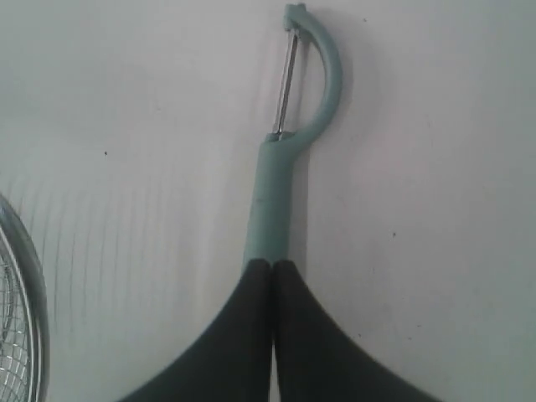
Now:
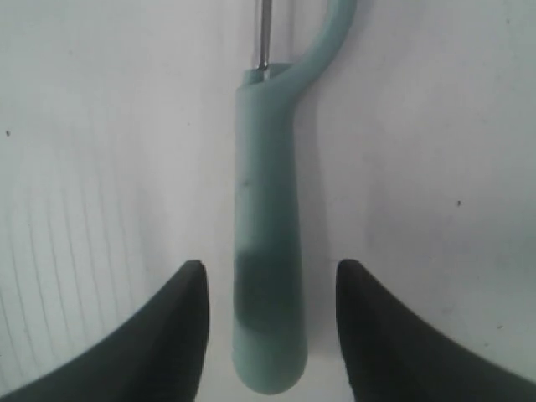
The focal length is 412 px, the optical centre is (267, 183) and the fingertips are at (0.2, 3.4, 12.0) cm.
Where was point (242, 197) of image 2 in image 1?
[256, 209]
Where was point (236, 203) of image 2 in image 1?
[250, 217]
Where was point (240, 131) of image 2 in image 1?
[260, 170]
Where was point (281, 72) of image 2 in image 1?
[289, 137]
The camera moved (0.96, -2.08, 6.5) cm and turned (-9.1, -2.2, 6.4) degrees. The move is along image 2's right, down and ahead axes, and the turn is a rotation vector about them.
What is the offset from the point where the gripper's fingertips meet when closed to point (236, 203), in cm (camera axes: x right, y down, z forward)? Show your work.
In image 1: (250, 217)
Lens distortion: small
Corrected for the turn = (250, 217) rotated by (9.1, 2.2, -6.4) degrees = (266, 152)
Shift in y = 152 - 203 = -51 px
Pixels from centre = 152 - 183 = -31 px
Depth = (focal length * move down - pixels from centre * move ahead) / shift = (412 * (-2.08) - (-31) * 6.5) / (-51) = (-856.96 - (-201.5)) / (-51) = -655.46 / (-51) = 12.9 cm
Right of the camera = (x - centre x) * depth / focal length = (236 - 267) * 12.9 / 412 = -1.0 cm
Down from the camera = (y - centre y) * depth / focal length = (203 - 183) * 12.9 / 412 = 0.6 cm
Offset = (right, down, depth) - fingertips = (-1.0, 0.6, 12.9) - (0.2, 3.4, 12.0) = (-1.2, -2.8, 0.9) cm
Between the fingers? no
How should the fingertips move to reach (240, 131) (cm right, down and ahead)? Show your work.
In image 1: (260, 170)
Lens distortion: small
Corrected for the turn = (260, 170) rotated by (9.1, 2.2, -6.4) degrees = (271, 104)
Shift in x = 271 - 240 = 31 px
Pixels from centre = 271 - 267 = 4 px
Depth = (focal length * move right - pixels from centre * move ahead) / shift = (412 * 0.96 - 4 * 6.5) / 31 = (395.52 - 26) / 31 = 369.52 / 31 = 11.9 cm
Right of the camera = (x - centre x) * depth / focal length = (240 - 267) * 11.9 / 412 = -0.8 cm
Down from the camera = (y - centre y) * depth / focal length = (131 - 183) * 11.9 / 412 = -1.5 cm
Offset = (right, down, depth) - fingertips = (-0.8, -1.5, 11.9) - (0.2, 3.4, 12.0) = (-1.0, -4.9, -0.1) cm
Between the fingers? no
